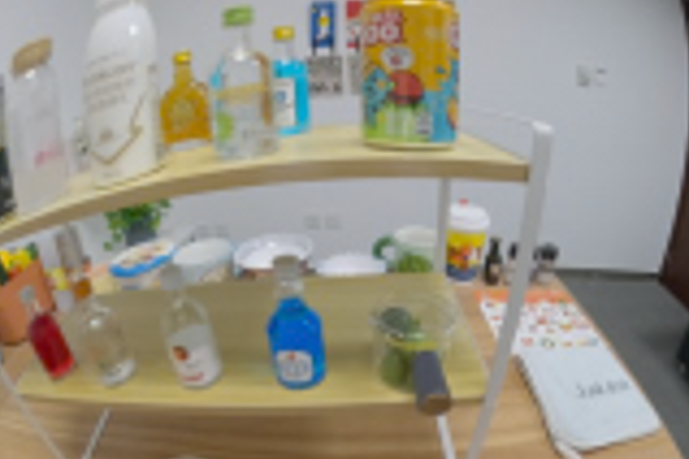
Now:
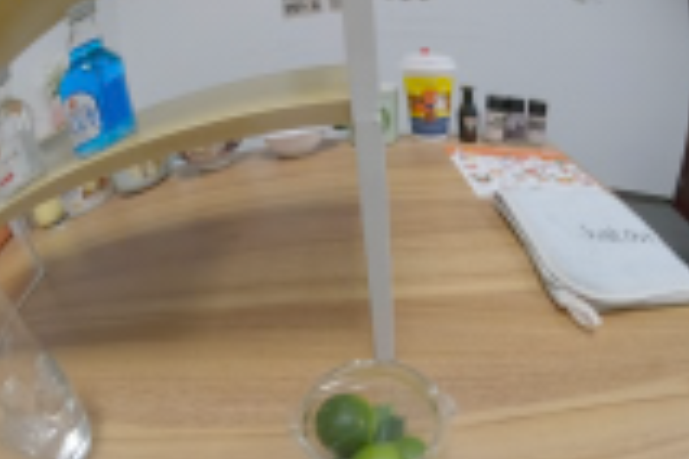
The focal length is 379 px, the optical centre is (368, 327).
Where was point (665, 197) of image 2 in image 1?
[652, 272]
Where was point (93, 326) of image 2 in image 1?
[221, 456]
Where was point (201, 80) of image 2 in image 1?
hidden
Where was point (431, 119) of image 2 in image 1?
[465, 268]
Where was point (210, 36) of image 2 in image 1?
hidden
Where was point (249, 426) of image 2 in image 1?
out of view
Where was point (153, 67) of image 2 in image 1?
hidden
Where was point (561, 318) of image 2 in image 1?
out of view
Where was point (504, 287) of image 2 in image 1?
[524, 439]
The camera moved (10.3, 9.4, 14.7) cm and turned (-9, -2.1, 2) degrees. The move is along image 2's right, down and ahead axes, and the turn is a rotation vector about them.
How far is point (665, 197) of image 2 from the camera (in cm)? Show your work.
Same point in image 1: (652, 272)
Lens distortion: too large to triangulate
Depth ≈ 197.8 cm
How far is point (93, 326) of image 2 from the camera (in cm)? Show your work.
Same point in image 1: (221, 456)
Lens distortion: too large to triangulate
Depth ≈ 28.7 cm
